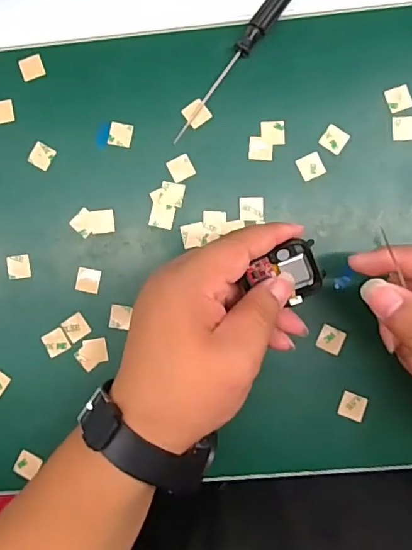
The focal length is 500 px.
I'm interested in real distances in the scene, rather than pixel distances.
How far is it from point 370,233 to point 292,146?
75 mm

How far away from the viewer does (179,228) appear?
1.079 ft

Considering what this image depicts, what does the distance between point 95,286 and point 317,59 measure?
0.695 feet

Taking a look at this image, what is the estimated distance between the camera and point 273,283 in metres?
0.292

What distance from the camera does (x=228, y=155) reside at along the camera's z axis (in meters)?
0.329

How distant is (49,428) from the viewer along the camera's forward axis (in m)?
0.332

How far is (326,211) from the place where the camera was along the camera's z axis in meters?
0.333

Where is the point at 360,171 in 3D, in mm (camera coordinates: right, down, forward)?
(101, -69, 333)

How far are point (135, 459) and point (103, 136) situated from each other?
0.201 metres

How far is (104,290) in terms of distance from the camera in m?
0.329

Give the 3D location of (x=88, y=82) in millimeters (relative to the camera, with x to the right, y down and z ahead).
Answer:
(-80, -132, 322)

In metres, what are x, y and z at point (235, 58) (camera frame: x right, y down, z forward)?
(0.020, -0.145, 0.322)

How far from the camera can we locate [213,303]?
260mm

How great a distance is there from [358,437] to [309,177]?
0.170 metres

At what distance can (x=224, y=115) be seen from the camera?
0.327 m

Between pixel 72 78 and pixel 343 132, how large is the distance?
0.611ft

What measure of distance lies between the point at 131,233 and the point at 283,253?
10.3 cm

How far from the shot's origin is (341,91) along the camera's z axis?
1.083ft
